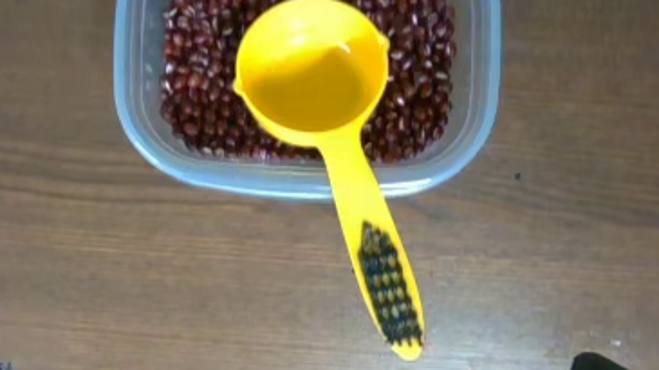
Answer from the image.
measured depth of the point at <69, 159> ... 12.2 inches
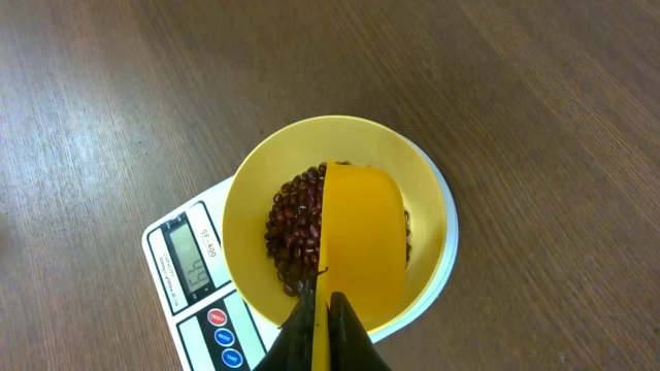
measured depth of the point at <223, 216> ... 7.3 inches
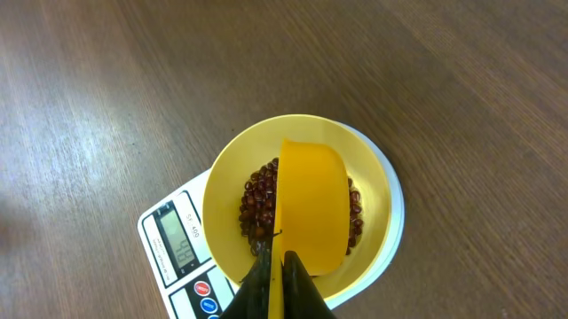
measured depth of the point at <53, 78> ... 14.9 inches
